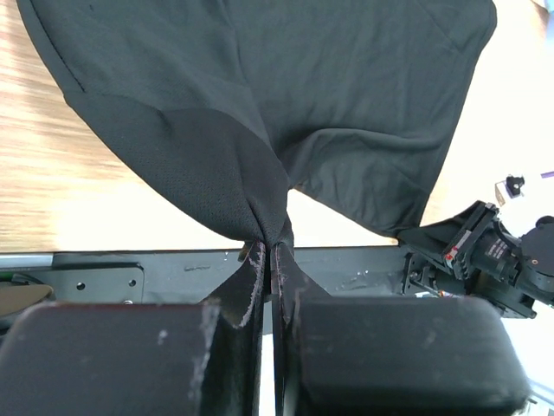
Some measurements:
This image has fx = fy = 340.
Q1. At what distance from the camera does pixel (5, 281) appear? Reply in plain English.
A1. The camera is 24.9 centimetres from pixel (5, 281).

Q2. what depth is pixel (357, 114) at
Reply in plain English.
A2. Roughly 43.0 centimetres.

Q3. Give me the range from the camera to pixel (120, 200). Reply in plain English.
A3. 28.9 centimetres.

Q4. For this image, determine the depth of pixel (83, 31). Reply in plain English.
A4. It's about 25.1 centimetres away.

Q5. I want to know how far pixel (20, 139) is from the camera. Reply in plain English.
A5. It's roughly 24.4 centimetres from the lens.

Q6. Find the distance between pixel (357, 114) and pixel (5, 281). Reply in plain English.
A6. The distance is about 39.3 centimetres.

